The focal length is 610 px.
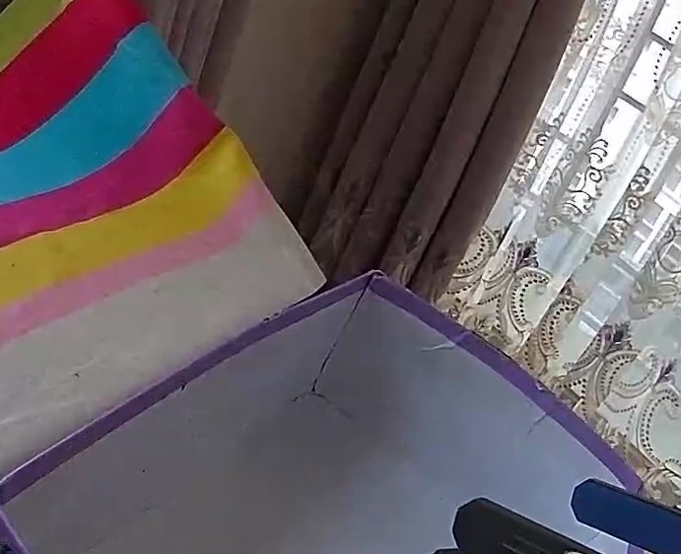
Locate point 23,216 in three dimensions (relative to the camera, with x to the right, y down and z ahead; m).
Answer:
(-0.188, -0.043, 0.331)

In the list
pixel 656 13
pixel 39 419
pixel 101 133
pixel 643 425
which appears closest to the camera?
pixel 39 419

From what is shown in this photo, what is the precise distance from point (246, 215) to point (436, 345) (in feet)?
0.508

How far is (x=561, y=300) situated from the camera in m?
1.061

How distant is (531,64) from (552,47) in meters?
0.045

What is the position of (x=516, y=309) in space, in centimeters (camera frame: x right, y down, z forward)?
(33.7, 5.1, 112.7)

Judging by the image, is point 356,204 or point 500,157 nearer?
point 500,157

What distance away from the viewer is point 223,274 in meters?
0.356

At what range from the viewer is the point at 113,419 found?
0.227 meters

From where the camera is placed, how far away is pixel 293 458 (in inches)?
15.61

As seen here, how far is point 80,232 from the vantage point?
0.339 meters

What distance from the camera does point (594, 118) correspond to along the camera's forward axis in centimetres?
99.0

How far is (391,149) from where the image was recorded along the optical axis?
0.997 meters

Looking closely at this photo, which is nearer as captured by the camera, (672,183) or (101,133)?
(101,133)

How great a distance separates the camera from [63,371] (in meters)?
0.243

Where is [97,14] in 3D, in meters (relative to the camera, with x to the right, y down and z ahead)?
(-0.176, -0.213, 0.418)

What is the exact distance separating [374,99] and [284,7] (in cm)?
24.4

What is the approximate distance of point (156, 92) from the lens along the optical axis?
0.415 metres

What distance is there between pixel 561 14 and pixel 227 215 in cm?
70.8

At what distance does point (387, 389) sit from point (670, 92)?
810 millimetres

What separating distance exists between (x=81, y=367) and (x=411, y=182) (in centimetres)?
81.4

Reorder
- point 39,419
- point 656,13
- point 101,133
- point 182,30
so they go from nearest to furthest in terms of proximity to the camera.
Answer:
point 39,419, point 101,133, point 182,30, point 656,13

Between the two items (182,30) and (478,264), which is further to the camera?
(478,264)
